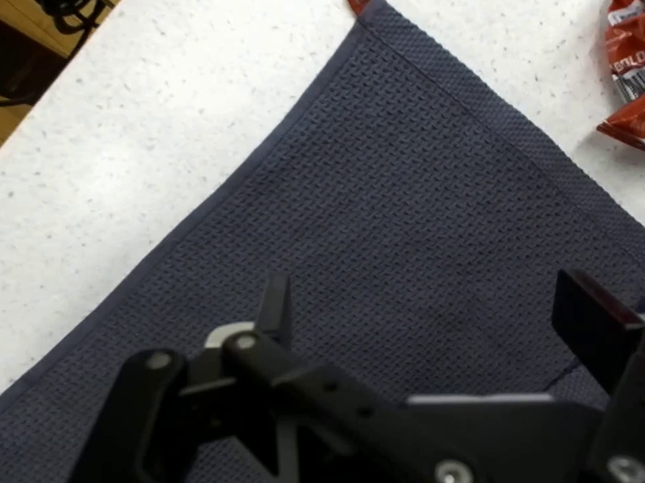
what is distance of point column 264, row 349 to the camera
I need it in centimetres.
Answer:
The distance from the camera to point column 264, row 349 is 11.0 centimetres.
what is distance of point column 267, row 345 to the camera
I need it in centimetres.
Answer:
The distance from the camera to point column 267, row 345 is 11.1 centimetres.
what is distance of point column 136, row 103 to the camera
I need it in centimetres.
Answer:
The distance from the camera to point column 136, row 103 is 24.7 centimetres.
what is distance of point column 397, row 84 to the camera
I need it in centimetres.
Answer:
The distance from the camera to point column 397, row 84 is 25.9 centimetres.
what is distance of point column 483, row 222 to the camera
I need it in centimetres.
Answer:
The distance from the camera to point column 483, row 222 is 27.4 centimetres.
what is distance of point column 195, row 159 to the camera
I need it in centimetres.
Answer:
The distance from the camera to point column 195, row 159 is 25.4 centimetres.
